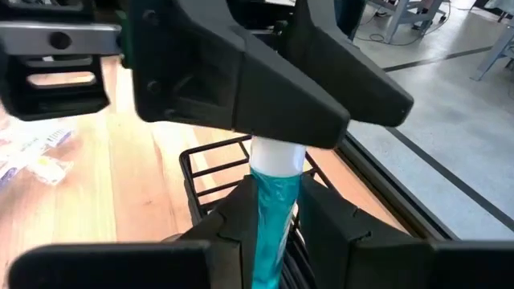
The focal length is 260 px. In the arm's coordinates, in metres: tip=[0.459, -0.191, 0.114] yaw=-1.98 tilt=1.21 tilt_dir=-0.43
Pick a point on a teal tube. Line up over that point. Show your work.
Teal tube: pixel (279, 189)
Going straight down, the gripper lands at: (280, 186)
Error right in the image ≈ -0.002 m
Error up in the image ≈ -0.007 m
Image right, in the arm's axes = (cos(yaw), sin(yaw)) = (cos(-1.98), sin(-1.98)) = (-0.398, -0.917)
Image up, in the arm's axes = (-sin(yaw), cos(yaw)) = (0.917, -0.398)
Move = error right · image right + error up · image up = -0.002 · (-0.398, -0.917) + (-0.007) · (0.917, -0.398) = (-0.006, 0.005) m
Target = tip + move = (0.459, -0.191) + (-0.006, 0.005) = (0.453, -0.186) m
Length of the move = √((-0.006)² + 0.005²) = 0.008 m
Lined up to begin with (within 0.02 m)? 0.008 < 0.02, so yes
